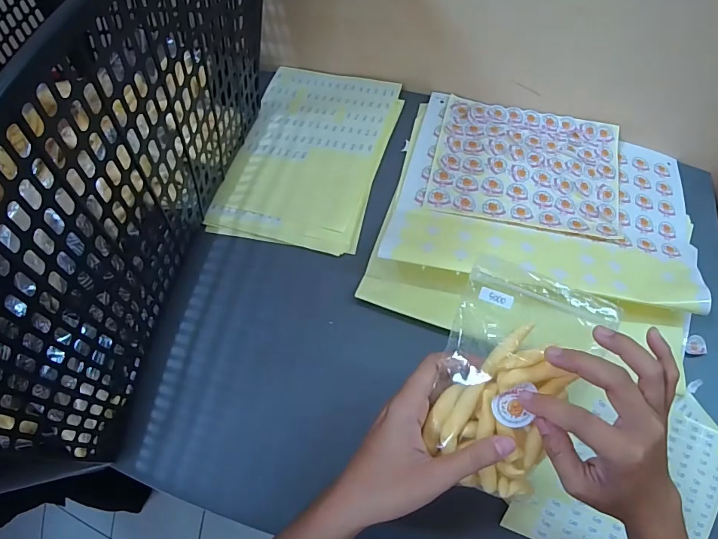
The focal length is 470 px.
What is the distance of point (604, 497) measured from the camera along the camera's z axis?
0.221 meters

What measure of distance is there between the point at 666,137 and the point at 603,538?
1.564 ft

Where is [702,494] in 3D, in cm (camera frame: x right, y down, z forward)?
(31.2, 22.3, 31.4)

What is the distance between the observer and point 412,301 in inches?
16.41

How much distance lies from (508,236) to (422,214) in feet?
0.285

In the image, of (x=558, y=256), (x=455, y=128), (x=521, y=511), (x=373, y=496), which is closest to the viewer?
(x=373, y=496)

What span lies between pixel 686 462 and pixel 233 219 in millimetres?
516

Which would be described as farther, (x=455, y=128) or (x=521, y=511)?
(x=455, y=128)

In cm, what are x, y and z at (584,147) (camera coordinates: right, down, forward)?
(25.7, -14.4, 47.9)

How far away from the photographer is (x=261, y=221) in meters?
0.471

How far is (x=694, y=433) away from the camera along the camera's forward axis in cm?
34.0

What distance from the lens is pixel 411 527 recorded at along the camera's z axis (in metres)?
0.327

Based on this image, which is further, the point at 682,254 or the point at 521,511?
the point at 682,254

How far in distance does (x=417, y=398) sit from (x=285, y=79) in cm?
44.6

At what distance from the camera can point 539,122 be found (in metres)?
0.501

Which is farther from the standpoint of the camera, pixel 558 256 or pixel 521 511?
pixel 558 256

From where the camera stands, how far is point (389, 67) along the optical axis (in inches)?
20.24

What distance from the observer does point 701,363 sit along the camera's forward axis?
37.1 cm

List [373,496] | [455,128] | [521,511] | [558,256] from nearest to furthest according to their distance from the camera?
[373,496]
[521,511]
[558,256]
[455,128]

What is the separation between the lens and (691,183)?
461mm

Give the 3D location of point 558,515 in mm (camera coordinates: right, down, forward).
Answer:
(160, 215, 331)

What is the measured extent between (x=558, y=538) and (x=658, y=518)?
0.422 ft

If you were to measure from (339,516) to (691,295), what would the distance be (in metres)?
0.369
